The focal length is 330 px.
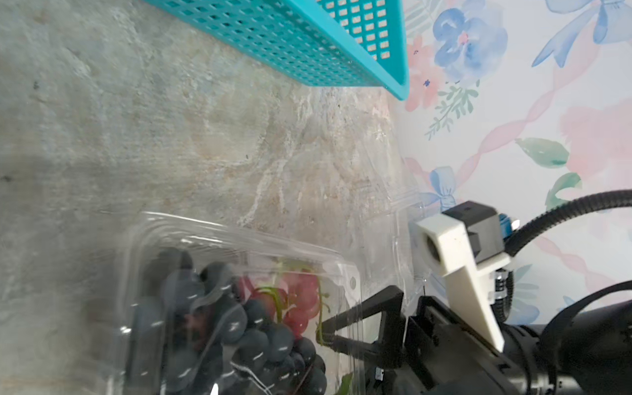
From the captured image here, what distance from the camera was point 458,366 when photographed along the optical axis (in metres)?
0.198

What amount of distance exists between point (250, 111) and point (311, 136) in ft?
0.323

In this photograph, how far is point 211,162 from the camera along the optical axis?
9.68 inches

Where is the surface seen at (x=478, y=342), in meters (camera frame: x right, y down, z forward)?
(0.101, 0.084, 0.199)

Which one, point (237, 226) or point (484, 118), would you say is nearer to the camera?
point (237, 226)

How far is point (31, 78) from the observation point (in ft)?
0.524

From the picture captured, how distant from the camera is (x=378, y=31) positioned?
35.2 centimetres

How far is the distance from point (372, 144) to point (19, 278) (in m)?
0.451

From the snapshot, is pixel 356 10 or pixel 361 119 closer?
pixel 356 10

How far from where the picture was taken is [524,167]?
0.613m

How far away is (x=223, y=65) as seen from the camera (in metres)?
0.266

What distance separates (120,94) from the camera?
0.194 m

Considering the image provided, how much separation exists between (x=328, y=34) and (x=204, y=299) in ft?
0.491

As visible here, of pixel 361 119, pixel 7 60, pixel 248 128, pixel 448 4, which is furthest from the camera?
pixel 448 4

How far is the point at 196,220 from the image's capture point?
0.229 meters

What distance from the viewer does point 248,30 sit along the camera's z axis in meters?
0.230

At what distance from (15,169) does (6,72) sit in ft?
0.131

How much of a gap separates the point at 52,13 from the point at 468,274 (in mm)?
252

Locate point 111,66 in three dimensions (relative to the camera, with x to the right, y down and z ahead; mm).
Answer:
(-114, -68, 192)

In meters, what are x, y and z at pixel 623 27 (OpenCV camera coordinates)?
(0.502, -0.259, 0.527)

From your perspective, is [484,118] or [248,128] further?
[484,118]

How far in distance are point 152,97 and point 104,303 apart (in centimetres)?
11.6

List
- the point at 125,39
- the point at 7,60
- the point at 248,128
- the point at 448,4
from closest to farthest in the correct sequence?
the point at 7,60 < the point at 125,39 < the point at 248,128 < the point at 448,4
